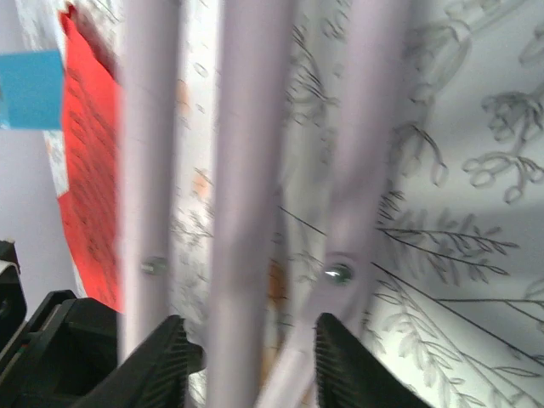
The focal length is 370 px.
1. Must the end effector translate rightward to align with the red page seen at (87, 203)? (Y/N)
N
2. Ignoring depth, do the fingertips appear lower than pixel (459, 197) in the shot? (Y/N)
Y
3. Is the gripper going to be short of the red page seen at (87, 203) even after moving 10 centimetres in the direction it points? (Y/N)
Y
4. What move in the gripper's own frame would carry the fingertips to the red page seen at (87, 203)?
left 19.5 centimetres; down 10.4 centimetres; forward 30.4 centimetres
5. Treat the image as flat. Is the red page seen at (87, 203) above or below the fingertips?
above
